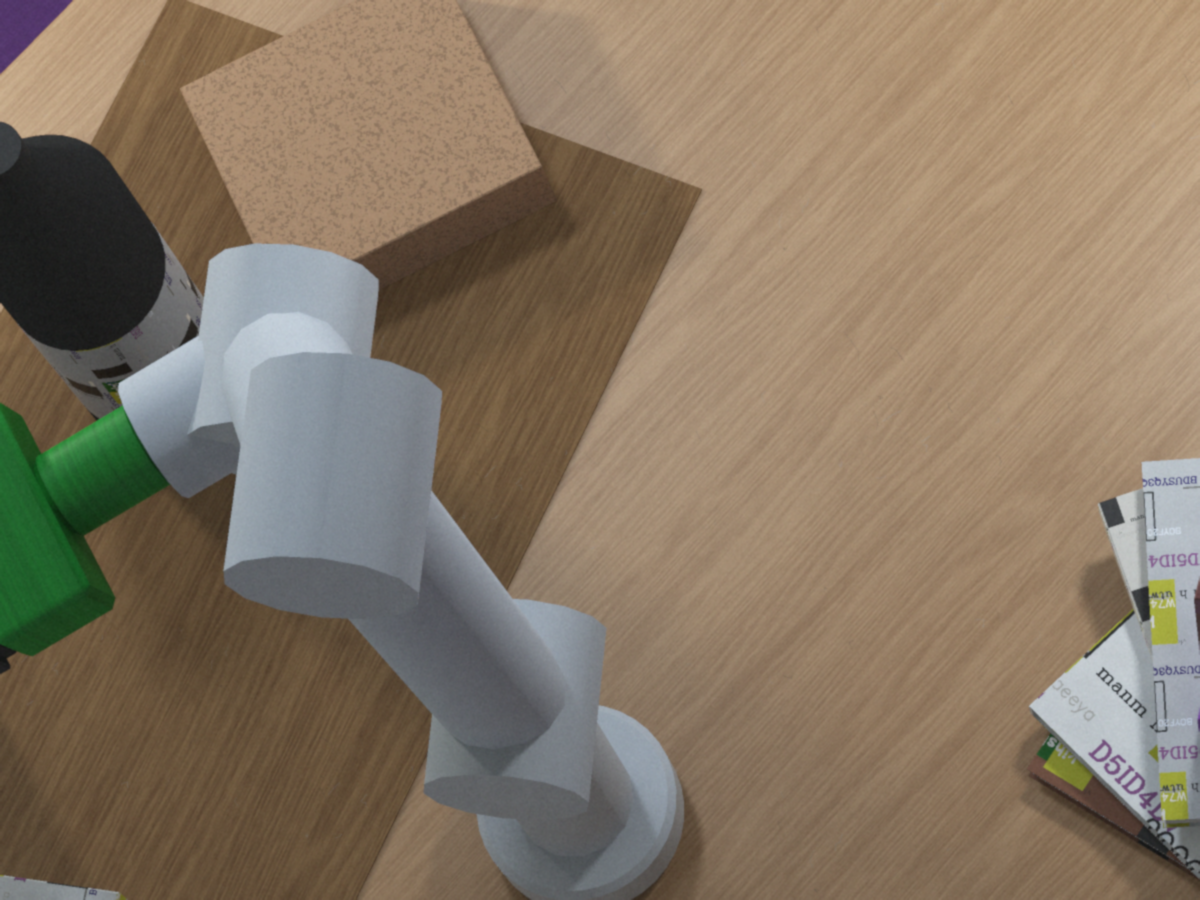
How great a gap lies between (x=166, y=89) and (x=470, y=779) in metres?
0.583

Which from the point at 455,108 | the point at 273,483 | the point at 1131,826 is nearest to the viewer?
the point at 273,483

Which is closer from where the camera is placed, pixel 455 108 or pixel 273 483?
pixel 273 483

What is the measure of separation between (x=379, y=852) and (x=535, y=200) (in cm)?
37.6

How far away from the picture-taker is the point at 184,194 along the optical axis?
2.266 m

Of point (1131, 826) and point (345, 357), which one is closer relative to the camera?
point (345, 357)

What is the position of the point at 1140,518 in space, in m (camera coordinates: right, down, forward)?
(0.280, 0.035, 2.057)

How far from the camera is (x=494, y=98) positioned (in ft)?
7.217

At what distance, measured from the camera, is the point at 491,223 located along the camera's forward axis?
87.13 inches

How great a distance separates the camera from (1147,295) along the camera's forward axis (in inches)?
84.48

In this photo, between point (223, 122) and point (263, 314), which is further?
point (223, 122)

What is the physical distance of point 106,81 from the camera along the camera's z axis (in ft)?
7.555

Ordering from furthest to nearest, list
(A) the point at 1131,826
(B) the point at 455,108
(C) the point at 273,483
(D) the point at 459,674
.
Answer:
1. (B) the point at 455,108
2. (A) the point at 1131,826
3. (D) the point at 459,674
4. (C) the point at 273,483

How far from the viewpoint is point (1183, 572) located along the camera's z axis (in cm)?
202.7

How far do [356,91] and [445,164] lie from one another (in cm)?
7.1

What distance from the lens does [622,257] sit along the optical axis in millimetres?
2205

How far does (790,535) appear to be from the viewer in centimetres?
213.3

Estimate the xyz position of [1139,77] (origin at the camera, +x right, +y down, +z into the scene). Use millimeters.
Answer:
(297, -205, 2191)

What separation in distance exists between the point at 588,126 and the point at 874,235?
178 millimetres

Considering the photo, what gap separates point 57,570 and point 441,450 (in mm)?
403

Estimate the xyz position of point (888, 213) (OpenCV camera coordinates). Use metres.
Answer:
(0.159, -0.130, 2.189)

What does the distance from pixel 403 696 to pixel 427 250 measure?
25.3 cm

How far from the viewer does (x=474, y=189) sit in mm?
2182
